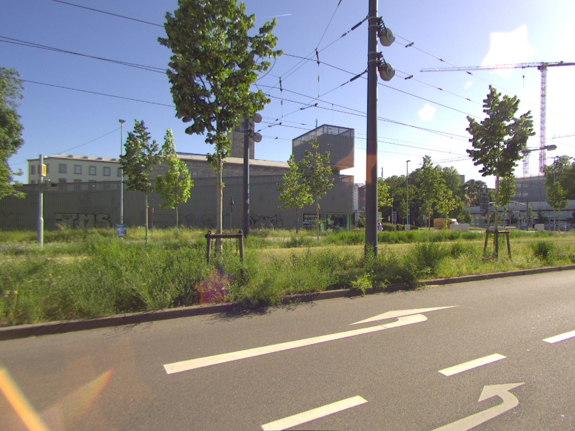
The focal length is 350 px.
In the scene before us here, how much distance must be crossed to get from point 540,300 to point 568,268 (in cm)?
566

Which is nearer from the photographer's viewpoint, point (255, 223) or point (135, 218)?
point (135, 218)

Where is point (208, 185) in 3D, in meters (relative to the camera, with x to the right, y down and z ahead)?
(-8.53, -3.10, 38.79)

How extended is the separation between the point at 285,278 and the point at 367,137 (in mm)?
5301

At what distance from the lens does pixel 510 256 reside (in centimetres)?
1117

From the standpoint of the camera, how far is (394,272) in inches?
309

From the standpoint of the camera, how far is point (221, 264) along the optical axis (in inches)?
254

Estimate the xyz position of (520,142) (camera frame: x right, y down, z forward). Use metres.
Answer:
(7.39, -2.22, 10.90)

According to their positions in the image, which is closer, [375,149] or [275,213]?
[375,149]

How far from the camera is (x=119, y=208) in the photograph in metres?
35.2

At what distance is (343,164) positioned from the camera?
156 ft

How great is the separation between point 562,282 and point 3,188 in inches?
1273

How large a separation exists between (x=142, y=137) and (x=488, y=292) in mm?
15225

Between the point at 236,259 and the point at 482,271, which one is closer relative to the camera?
the point at 236,259

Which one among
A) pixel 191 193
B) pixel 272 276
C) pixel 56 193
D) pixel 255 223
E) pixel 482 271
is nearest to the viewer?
pixel 272 276

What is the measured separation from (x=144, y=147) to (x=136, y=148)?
63 centimetres

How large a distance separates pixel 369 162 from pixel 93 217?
31.8 meters

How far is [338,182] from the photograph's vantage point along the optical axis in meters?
45.7

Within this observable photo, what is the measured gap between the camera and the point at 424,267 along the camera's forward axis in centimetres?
771

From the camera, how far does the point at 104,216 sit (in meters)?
34.7

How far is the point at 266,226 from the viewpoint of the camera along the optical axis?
1631 inches

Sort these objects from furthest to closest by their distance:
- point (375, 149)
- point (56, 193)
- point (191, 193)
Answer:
1. point (191, 193)
2. point (56, 193)
3. point (375, 149)

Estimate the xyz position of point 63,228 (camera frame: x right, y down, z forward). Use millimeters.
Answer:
(-16937, 943, 27630)
